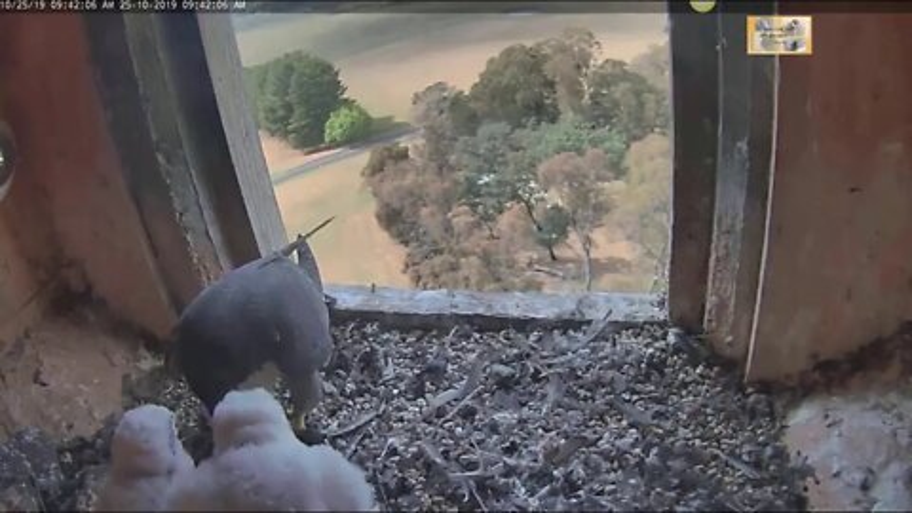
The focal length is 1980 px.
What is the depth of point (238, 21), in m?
3.684
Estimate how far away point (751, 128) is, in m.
3.501
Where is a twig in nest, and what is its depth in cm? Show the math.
Pixel: (462, 388)
Opposite edges: (424, 417), (485, 363)
Apparent size = sqrt((485 - 424)^2 + (417 - 363)^2) = 81 px
Physical size: about 15.3 cm
Distance = focal length * physical size / apparent size = 1980 * 15.3 / 81 = 374.0 cm
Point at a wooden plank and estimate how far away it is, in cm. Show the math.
Pixel: (740, 185)
Opposite edges: (732, 356), (751, 2)
Apparent size = sqrt((751 - 732)^2 + (356 - 2)^2) = 355 px
Physical size: about 64.1 cm
Distance = focal length * physical size / apparent size = 1980 * 64.1 / 355 = 357.5 cm
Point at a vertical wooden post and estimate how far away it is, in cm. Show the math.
Pixel: (187, 143)
Opposite edges: (149, 18), (221, 272)
Apparent size = sqrt((221 - 149)^2 + (272 - 18)^2) = 264 px
Physical size: about 50.0 cm
Distance = focal length * physical size / apparent size = 1980 * 50.0 / 264 = 375.0 cm
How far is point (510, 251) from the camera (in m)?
3.730
